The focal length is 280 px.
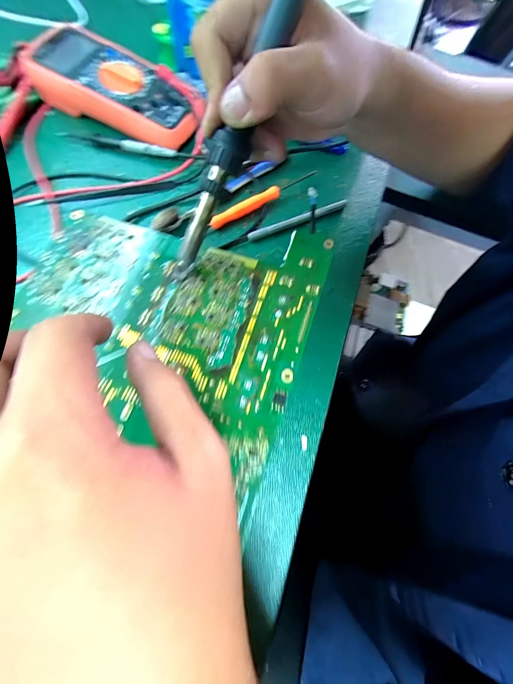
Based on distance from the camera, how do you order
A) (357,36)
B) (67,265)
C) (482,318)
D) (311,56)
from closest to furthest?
(311,56) < (357,36) < (67,265) < (482,318)

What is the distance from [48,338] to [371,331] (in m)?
0.900

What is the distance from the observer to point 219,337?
0.603ft

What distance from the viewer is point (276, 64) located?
12.6 cm

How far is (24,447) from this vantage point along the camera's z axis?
0.205 ft

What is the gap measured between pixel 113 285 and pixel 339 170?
26.9 centimetres

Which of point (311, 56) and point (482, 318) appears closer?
point (311, 56)

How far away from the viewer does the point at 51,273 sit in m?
0.199

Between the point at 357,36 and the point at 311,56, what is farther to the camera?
the point at 357,36

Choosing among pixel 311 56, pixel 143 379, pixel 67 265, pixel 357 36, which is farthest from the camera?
pixel 67 265

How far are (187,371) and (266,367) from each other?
5.0 cm

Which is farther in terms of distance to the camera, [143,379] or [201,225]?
[201,225]

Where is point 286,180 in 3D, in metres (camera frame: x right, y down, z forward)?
(0.032, -0.175, 0.307)

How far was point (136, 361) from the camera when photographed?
115mm

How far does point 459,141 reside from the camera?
0.240 m

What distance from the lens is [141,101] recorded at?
286mm

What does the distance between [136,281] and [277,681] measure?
0.448 meters

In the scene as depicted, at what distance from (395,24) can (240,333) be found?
68.8cm

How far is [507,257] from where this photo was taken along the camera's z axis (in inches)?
8.67

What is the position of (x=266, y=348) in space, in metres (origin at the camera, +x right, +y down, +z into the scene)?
(0.006, 0.004, 0.183)

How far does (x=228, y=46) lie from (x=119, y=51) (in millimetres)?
256

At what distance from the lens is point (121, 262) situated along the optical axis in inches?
7.90

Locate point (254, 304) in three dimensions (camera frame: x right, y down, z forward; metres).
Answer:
(-0.001, -0.026, 0.190)
